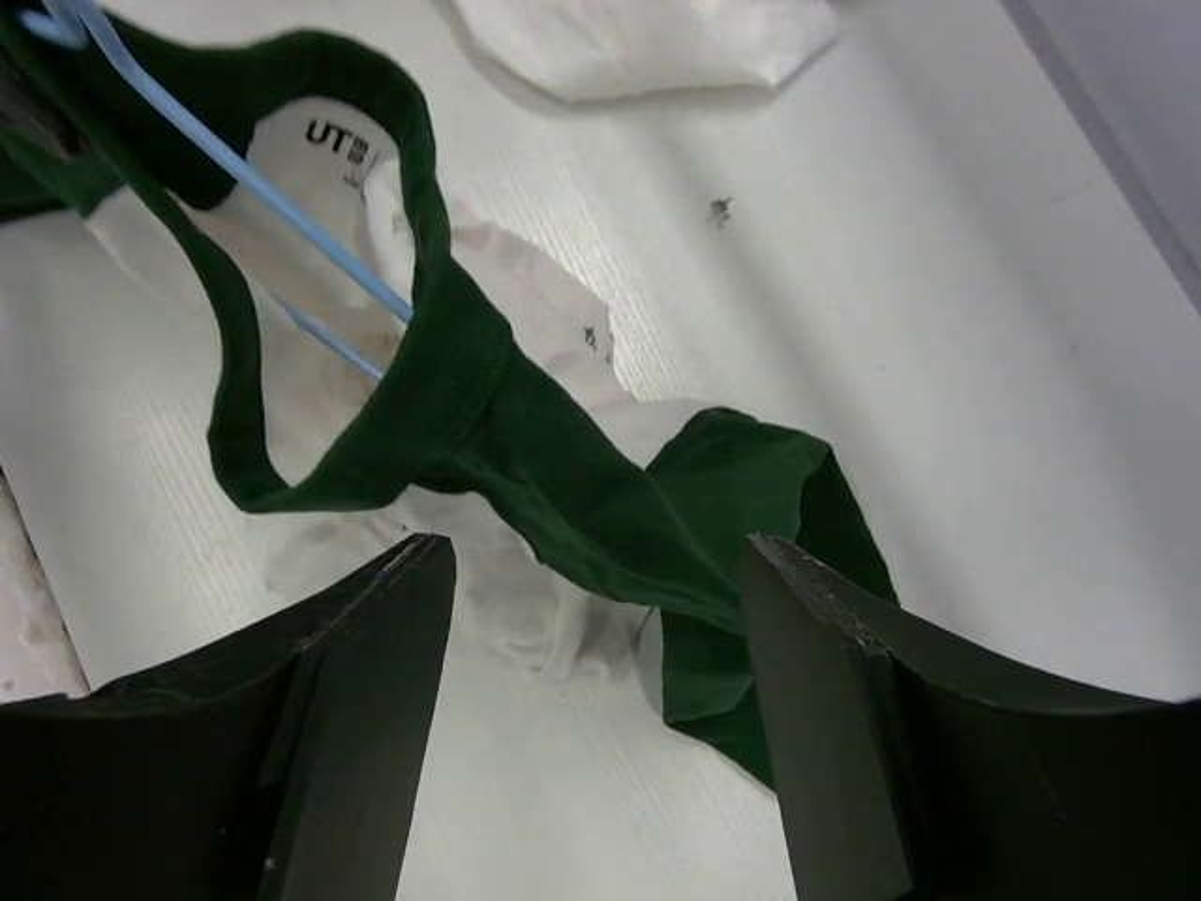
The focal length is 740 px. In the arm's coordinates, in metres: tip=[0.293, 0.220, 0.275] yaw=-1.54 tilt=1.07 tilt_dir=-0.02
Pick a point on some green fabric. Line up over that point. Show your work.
Green fabric: at (464, 417)
Where the gripper would land: (553, 585)
Offset right in the picture ≈ -0.031 m
Offset up in the picture ≈ 0.037 m
Picture right, in the arm's axes = (cos(yaw), sin(yaw)) = (cos(-1.54), sin(-1.54)) = (0.031, -1.000)
Picture up, in the arm's axes = (-sin(yaw), cos(yaw)) = (1.000, 0.031)
Move = offset right * picture right + offset up * picture up = -0.031 * (0.031, -1.000) + 0.037 * (1.000, 0.031) = (0.036, 0.032) m
New position = tip + move = (0.293, 0.220) + (0.036, 0.032) = (0.329, 0.252) m
Length of the move = sqrt(0.036^2 + 0.032^2) = 0.048 m
Lined up before moving (within 0.02 m)? 0.048 >= 0.02, so no
